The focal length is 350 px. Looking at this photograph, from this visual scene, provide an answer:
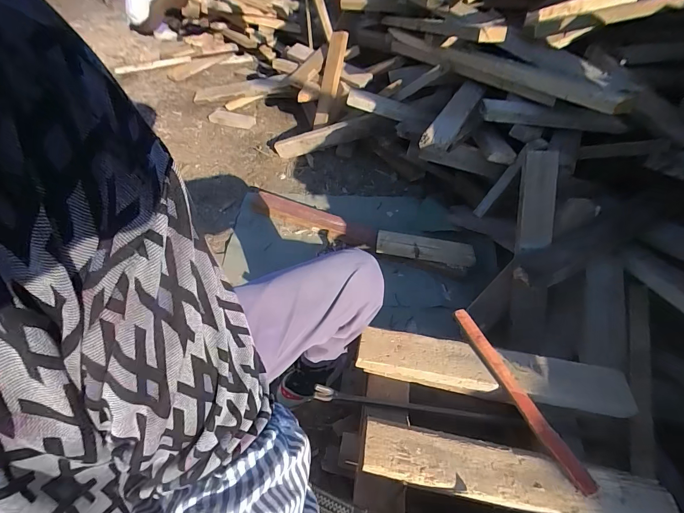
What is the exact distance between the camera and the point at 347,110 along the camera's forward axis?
5.281ft

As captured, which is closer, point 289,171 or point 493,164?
point 493,164

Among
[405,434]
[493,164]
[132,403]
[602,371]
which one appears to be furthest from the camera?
[493,164]

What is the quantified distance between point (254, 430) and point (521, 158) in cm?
107.4

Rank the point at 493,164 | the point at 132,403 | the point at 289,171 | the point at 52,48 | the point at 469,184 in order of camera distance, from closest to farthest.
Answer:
the point at 52,48 → the point at 132,403 → the point at 493,164 → the point at 469,184 → the point at 289,171

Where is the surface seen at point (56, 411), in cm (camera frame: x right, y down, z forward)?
(-11.8, 6.4, 13.8)

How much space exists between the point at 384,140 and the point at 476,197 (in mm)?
442

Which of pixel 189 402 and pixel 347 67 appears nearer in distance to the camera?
pixel 189 402

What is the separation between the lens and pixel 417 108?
134.0 cm

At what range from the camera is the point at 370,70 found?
1508mm

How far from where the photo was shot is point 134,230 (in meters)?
0.15

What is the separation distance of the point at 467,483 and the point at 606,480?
227 mm

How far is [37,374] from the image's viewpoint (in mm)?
128

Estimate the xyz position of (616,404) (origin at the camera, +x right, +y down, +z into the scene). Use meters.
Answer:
(0.509, 0.276, 0.659)

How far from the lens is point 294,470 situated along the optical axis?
25.4 centimetres

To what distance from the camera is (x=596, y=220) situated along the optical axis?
0.96m

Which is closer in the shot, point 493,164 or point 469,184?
point 493,164

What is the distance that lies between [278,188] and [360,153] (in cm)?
40.3

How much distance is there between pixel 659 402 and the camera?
794 millimetres

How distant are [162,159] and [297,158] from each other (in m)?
1.52

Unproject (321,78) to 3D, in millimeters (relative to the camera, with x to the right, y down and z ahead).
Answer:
(-94, -792, 1543)

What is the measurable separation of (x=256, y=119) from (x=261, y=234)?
2.683ft

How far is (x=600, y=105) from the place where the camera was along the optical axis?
856 mm
